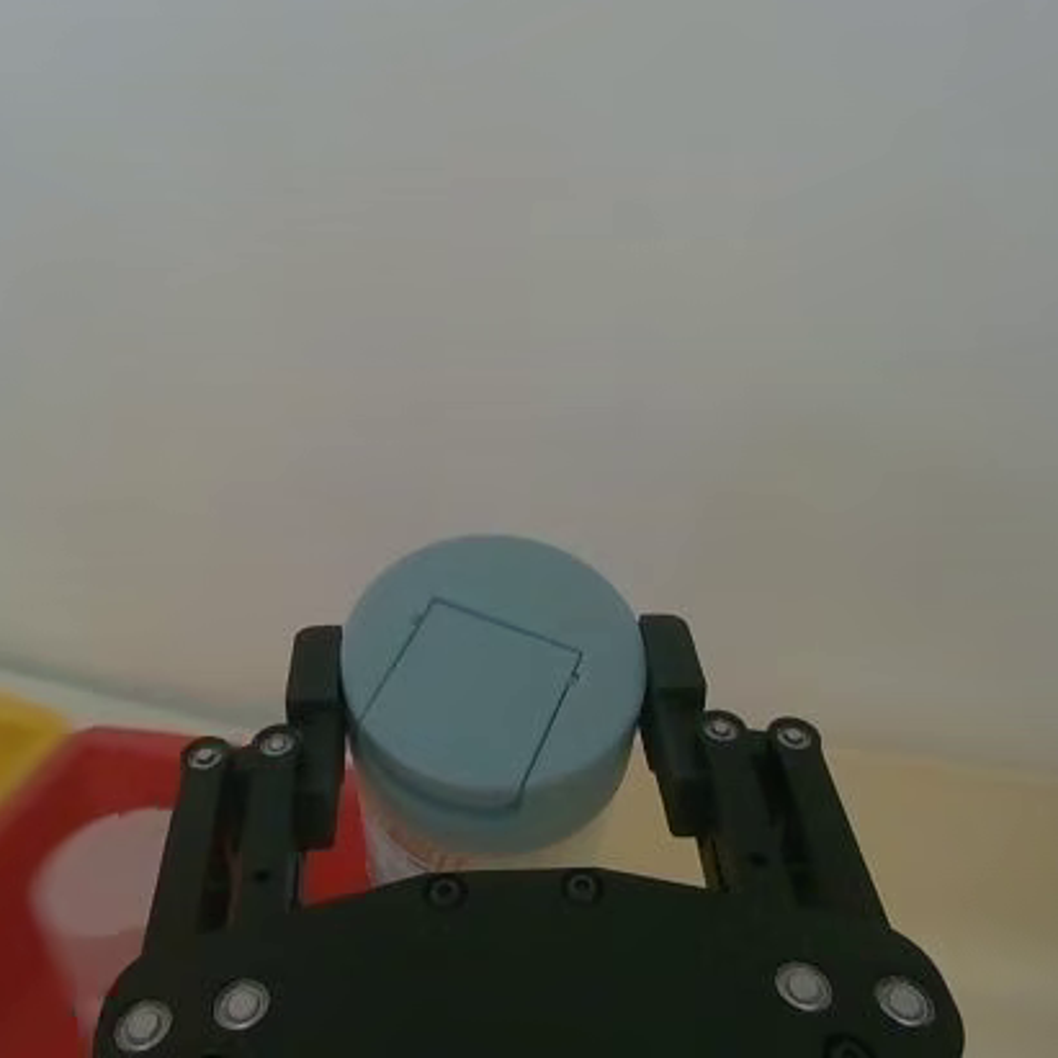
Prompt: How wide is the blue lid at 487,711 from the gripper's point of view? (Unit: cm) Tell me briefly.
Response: Something like 4.5 cm.

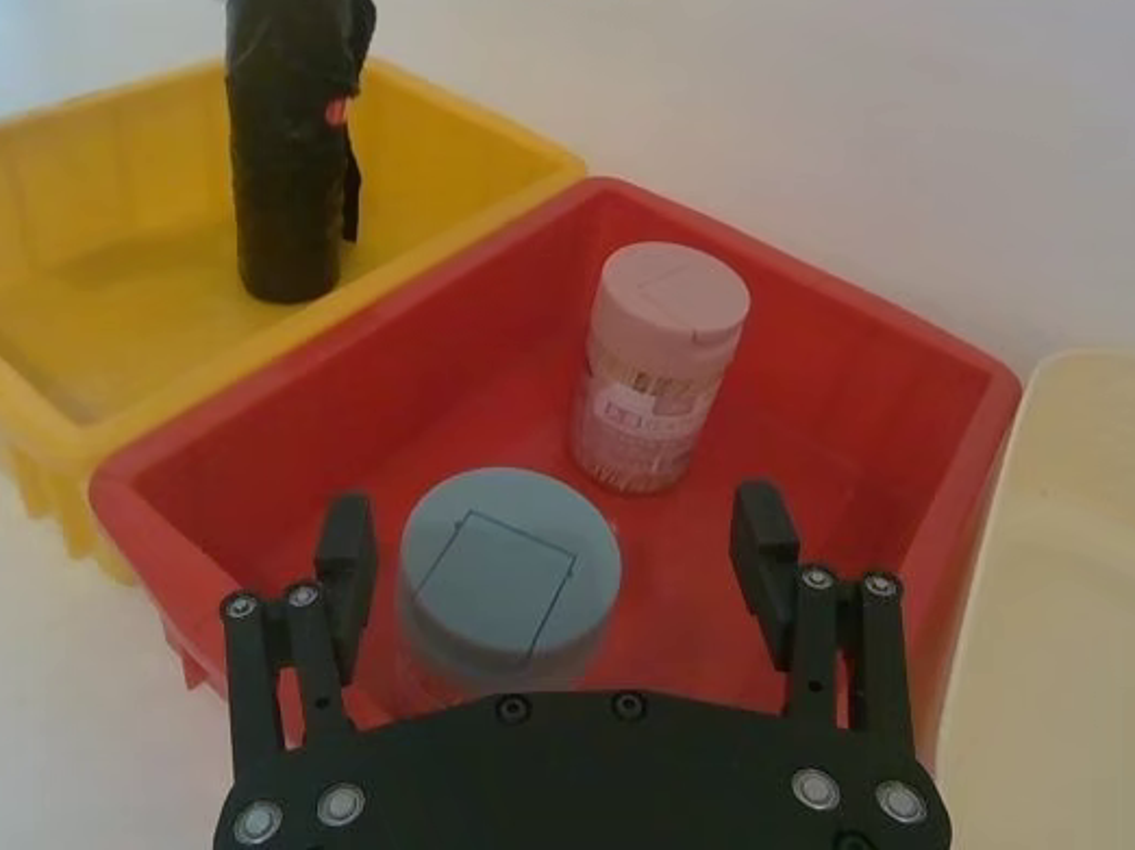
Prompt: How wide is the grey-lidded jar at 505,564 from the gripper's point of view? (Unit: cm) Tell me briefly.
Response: Something like 4.8 cm.

